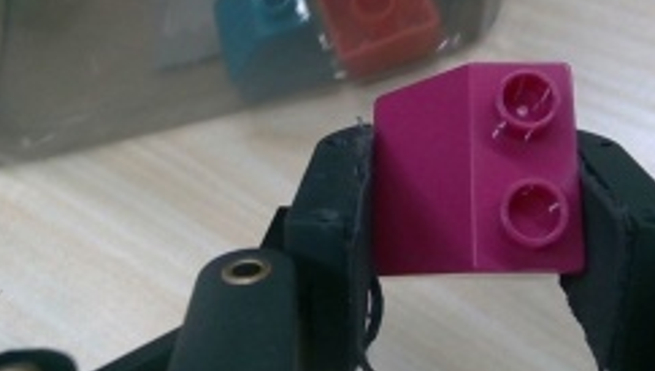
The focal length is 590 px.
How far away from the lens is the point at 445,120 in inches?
3.43

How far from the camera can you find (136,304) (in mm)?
188

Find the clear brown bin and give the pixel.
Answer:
(4, 14)

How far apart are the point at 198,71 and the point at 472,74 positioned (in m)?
0.146

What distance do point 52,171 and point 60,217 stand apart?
18mm

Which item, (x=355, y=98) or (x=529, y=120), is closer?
(x=529, y=120)

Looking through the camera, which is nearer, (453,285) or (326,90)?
(453,285)

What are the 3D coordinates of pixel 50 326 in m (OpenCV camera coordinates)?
(-0.081, 0.041, 0.192)

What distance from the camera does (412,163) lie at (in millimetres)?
93

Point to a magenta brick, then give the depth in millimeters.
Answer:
(477, 169), 82 millimeters

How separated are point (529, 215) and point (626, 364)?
0.023 meters

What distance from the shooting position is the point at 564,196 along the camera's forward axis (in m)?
0.080

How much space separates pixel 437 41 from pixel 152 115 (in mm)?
100

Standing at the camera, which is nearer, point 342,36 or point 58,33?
point 342,36

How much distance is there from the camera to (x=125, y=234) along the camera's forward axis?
0.647 ft

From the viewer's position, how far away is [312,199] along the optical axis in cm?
8.0

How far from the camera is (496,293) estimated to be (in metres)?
0.164

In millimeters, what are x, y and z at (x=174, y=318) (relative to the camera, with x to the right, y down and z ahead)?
(-43, 38, 184)

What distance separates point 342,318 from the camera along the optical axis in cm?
7.7
